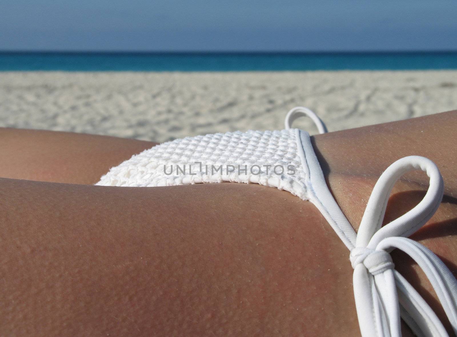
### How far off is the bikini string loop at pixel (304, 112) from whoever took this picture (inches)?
Around 23 inches

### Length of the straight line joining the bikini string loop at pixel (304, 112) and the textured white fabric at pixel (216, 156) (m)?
Around 0.16 metres

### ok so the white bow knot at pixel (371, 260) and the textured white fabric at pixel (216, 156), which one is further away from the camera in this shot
The textured white fabric

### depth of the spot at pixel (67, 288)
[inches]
Around 13 inches

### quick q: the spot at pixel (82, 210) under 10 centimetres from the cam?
No

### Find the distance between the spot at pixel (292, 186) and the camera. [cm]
Around 37 centimetres

